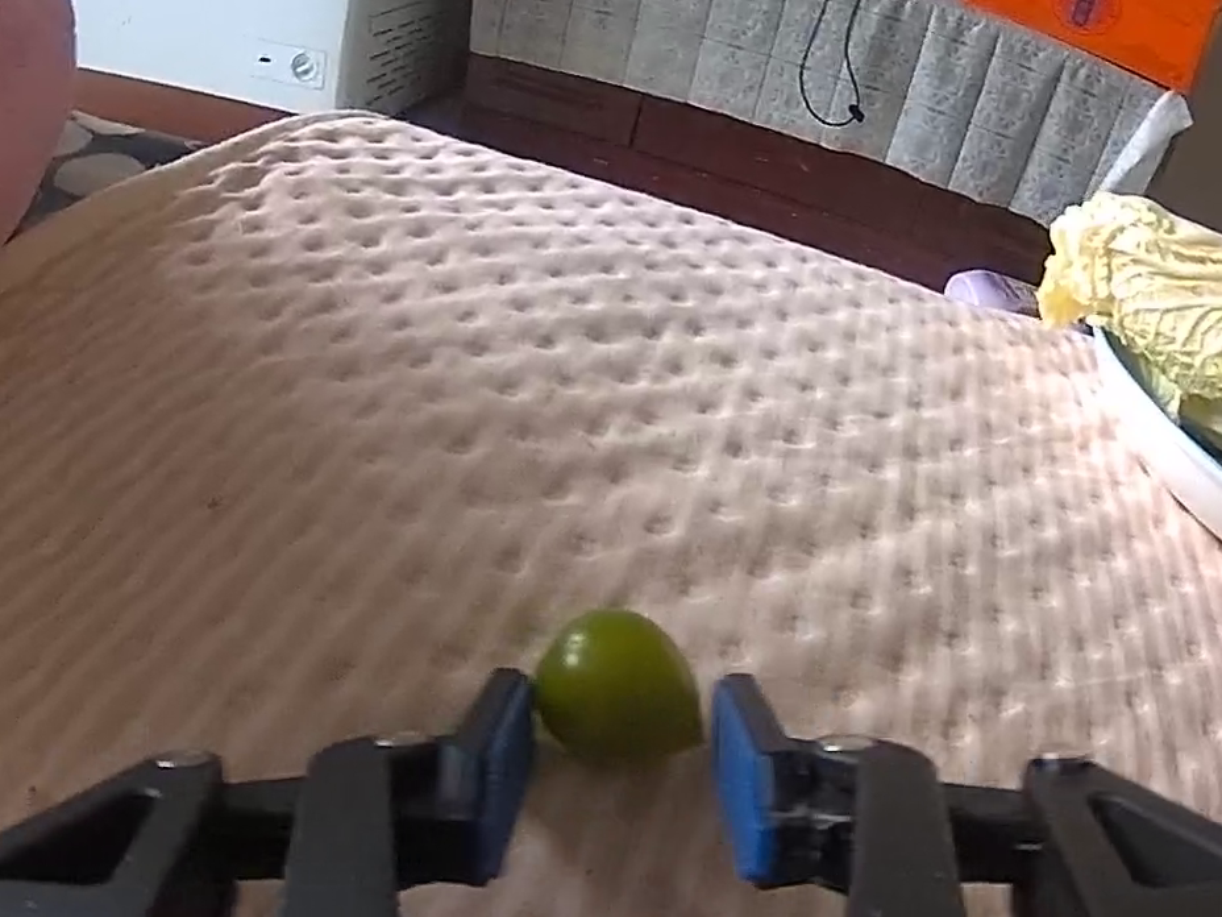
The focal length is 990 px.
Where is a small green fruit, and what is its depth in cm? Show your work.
Pixel: (615, 685)
Endpoints: (604, 609), (626, 764)
Size in pixels = sqrt((626 - 604)^2 + (764 - 609)^2) = 157 px
Real size: about 2.6 cm
Distance from the camera = focal length * real size / size in pixels = 990 * 2.6 / 157 = 16.4 cm
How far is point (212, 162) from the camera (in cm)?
32.5
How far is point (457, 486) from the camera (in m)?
0.220
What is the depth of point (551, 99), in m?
1.637
